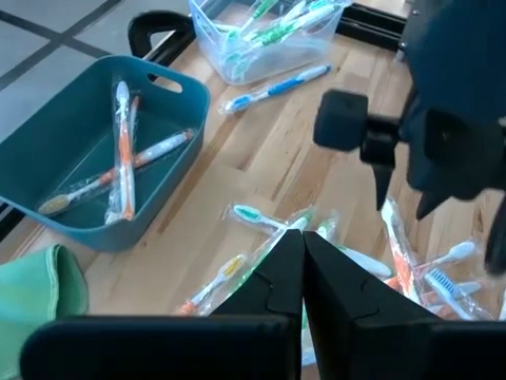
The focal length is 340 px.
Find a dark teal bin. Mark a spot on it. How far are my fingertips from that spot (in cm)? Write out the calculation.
Where the fingertips would meet: pixel (301, 252), depth ≈ 11.0 cm
Dark teal bin: pixel (55, 152), depth ≈ 35.9 cm
Ahead = object depth − fingertip depth = 35.9 − 11.0 = 24.9 cm
Right of the fingertips ≈ -23.7 cm
Down from the fingertips ≈ -6.2 cm
Straight-line distance = √(ahead² + right² + down²) = √(24.9² + (-23.7)² + (-6.2)²) = 34.9 cm
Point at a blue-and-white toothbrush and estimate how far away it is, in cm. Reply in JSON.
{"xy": [273, 90], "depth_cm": 47.8}
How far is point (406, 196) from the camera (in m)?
0.407
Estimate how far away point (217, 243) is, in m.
0.356
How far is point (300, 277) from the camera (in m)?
0.075
